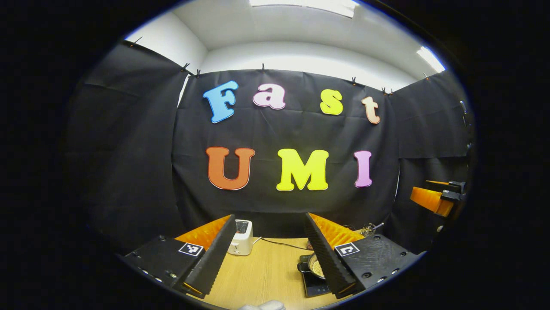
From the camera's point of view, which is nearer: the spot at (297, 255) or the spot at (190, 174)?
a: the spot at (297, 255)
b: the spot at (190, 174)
a
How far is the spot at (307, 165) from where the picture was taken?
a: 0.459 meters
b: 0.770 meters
b
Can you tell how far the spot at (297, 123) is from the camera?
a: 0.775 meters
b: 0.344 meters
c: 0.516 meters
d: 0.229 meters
a
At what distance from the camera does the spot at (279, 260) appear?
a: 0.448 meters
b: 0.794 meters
a
